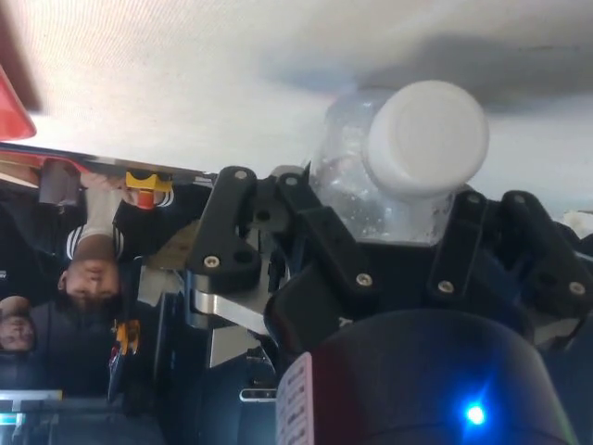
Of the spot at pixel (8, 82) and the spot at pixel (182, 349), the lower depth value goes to the spot at pixel (8, 82).
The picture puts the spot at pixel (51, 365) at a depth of 420 cm.
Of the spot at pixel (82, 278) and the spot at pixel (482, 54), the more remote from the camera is the spot at pixel (82, 278).
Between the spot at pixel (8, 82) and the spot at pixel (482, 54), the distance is 18 cm.
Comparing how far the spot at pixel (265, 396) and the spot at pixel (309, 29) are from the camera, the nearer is the spot at pixel (309, 29).
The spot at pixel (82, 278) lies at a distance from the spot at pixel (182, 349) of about 230 cm.
